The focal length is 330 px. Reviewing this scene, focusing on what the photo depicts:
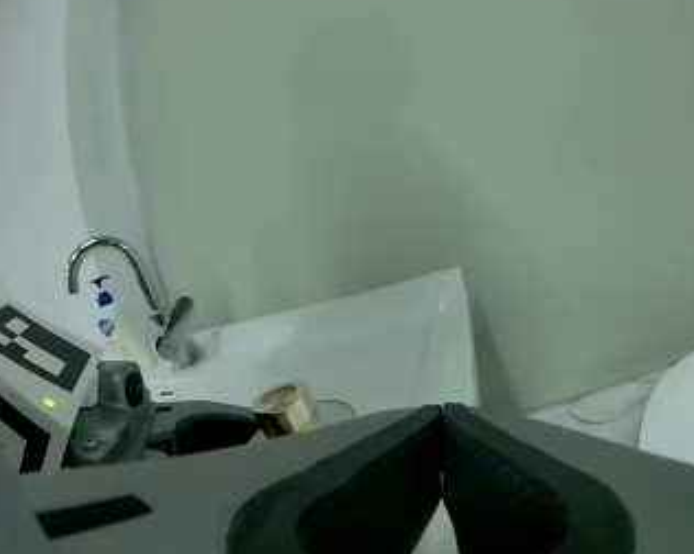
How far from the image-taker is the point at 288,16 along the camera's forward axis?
59.6cm

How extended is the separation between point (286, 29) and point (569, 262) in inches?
29.58

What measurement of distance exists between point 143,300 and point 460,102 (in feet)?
2.321

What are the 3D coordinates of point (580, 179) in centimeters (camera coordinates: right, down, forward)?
(41.8, -17.6, 48.4)

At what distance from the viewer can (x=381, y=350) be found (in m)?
0.444

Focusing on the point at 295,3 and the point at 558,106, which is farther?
the point at 295,3

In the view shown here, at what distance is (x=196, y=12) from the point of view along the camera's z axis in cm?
67.1

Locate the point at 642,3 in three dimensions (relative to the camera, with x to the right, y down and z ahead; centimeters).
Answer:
(52.7, -52.7, 33.8)

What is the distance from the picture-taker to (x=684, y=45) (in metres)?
0.327

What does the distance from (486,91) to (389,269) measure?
39.0cm

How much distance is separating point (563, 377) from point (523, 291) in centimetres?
22.4

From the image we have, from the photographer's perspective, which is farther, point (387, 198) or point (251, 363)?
point (387, 198)

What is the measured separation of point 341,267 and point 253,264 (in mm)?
213

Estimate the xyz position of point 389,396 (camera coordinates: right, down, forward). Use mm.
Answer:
(42, 129, 348)

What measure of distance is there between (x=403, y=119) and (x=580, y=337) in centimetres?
56.7

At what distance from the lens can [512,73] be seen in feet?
1.568

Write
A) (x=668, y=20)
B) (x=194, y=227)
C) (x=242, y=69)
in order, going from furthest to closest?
(x=194, y=227) > (x=242, y=69) > (x=668, y=20)

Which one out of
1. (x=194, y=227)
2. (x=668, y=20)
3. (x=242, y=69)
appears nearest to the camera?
(x=668, y=20)

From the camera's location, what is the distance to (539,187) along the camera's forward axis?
1.696 ft

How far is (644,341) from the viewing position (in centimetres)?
51.3

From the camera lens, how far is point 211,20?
2.170 feet

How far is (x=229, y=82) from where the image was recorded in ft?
2.233
